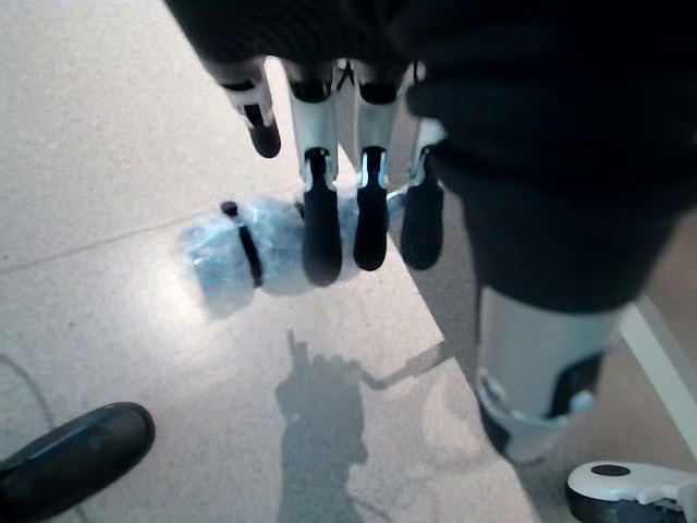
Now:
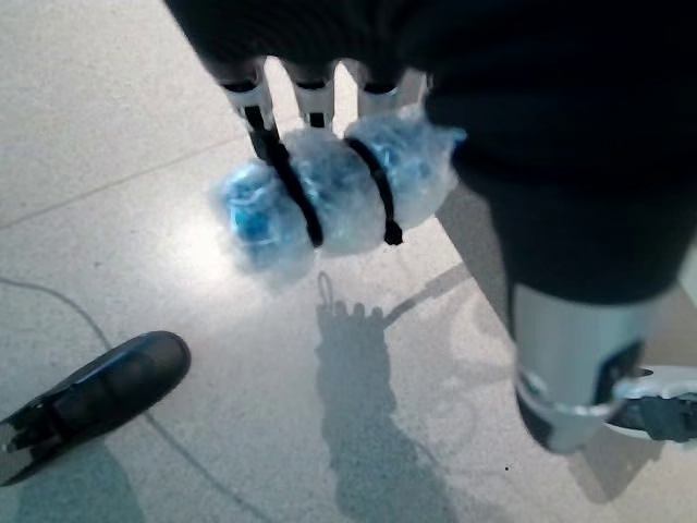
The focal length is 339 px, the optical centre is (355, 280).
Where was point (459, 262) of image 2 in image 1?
[440, 340]
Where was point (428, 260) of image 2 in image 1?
[411, 339]
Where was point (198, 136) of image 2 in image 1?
[196, 203]
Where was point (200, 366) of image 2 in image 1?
[164, 444]
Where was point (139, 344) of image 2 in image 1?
[102, 417]
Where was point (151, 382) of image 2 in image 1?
[108, 461]
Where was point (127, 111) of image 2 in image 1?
[129, 173]
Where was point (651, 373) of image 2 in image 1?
[628, 472]
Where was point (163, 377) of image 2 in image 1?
[122, 455]
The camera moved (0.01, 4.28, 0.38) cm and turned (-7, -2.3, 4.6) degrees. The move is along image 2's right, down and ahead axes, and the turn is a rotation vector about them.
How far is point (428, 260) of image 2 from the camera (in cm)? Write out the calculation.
Match in image 1: (411, 339)
Lens distortion: small
Corrected for the turn = (411, 339) rotated by (7, 2.3, -4.6) degrees = (427, 292)
Parallax in y = 292 - 260 = 32 px
Pixels from centre = 292 - 280 = 12 px
Depth = (focal length · move down - pixels from centre · move ahead) / parallax = (339 · 4.28 - 12 · 0.38) / 32 = (1450.92 - 4.56) / 32 = 1446.36 / 32 = 45.2 cm
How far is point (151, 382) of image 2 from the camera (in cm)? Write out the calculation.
Match in image 1: (108, 461)
Lens distortion: small
Corrected for the turn = (108, 461) rotated by (7, 2.3, -4.6) degrees = (154, 424)
Parallax in y = 424 - 382 = 42 px
Pixels from centre = 424 - 280 = 144 px
Depth = (focal length · move down - pixels from centre · move ahead) / parallax = (339 · 4.28 - 144 · 0.38) / 42 = (1450.92 - 54.72) / 42 = 1396.2 / 42 = 33.2 cm
